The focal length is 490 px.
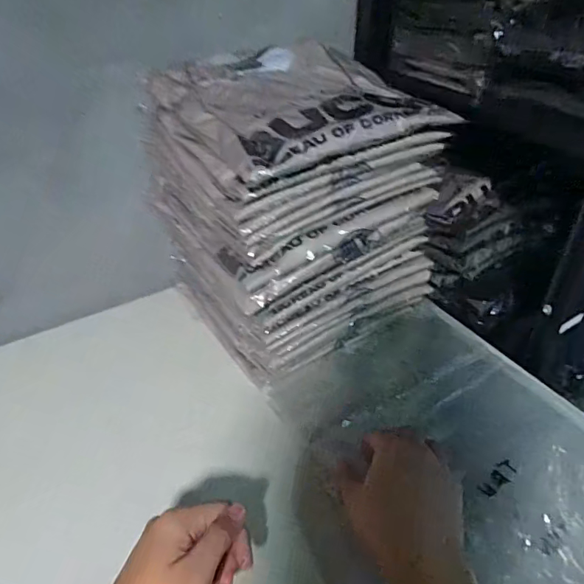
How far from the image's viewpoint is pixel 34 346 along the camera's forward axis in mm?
649

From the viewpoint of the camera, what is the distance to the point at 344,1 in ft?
2.122

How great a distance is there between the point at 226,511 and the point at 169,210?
35.1 cm

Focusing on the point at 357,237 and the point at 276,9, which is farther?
the point at 276,9

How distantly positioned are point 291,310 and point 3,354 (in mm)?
397

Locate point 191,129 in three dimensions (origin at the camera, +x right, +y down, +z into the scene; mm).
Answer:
(-101, -163, 493)

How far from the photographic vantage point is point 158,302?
683 mm

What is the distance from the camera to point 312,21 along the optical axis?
655 mm

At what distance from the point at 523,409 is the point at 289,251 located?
30.9 cm

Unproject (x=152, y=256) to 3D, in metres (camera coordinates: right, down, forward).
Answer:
(-0.234, -0.059, 0.824)

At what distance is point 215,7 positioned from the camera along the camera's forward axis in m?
0.616

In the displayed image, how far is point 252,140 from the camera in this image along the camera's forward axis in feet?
1.454

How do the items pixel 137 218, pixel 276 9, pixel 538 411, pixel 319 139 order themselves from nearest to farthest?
1. pixel 319 139
2. pixel 538 411
3. pixel 276 9
4. pixel 137 218

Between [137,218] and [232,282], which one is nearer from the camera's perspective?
[232,282]

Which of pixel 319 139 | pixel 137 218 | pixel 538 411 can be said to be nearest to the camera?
pixel 319 139

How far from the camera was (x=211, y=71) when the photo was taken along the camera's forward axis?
0.546m

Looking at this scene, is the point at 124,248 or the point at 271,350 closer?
the point at 271,350

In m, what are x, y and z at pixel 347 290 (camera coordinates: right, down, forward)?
(0.063, -0.001, 0.559)

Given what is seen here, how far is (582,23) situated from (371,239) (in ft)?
0.928

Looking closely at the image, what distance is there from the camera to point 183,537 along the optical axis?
35.9 cm

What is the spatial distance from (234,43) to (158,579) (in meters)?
0.613

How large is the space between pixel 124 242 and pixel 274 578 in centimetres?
53.7

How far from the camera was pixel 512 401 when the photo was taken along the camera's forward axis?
542 mm
